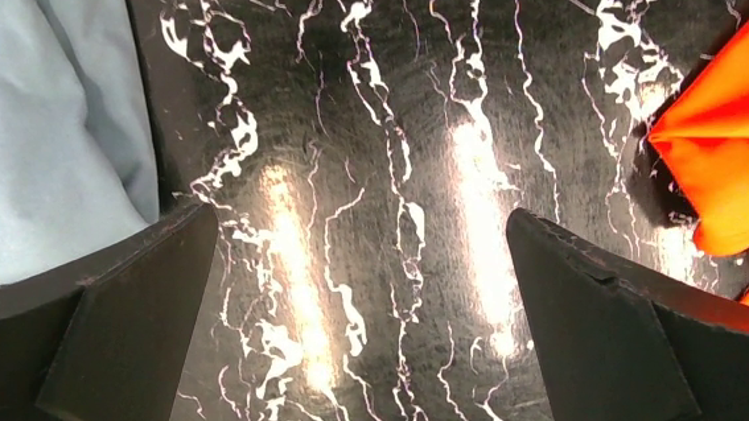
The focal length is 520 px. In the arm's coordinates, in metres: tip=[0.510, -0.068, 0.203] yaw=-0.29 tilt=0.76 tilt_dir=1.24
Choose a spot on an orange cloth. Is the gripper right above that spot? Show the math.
Orange cloth: at (723, 139)
Going straight down, the gripper lands at: (353, 151)
Gap right in the image ≈ 0.228 m
Gap up in the image ≈ 0.012 m
Image right, in the arm's axes = (cos(yaw), sin(yaw)) = (cos(-0.29), sin(-0.29)) = (0.958, -0.286)
Image up, in the arm's axes = (-sin(yaw), cos(yaw)) = (0.286, 0.958)
Move = gap right × image right + gap up × image up = 0.228 × (0.958, -0.286) + 0.012 × (0.286, 0.958) = (0.222, -0.054) m
New position = tip + move = (0.510, -0.068) + (0.222, -0.054) = (0.732, -0.122) m
Length of the move = √(0.222² + (-0.054)²) = 0.228 m
Lined up (within 0.02 m)? 0.228 ≥ 0.02, so no
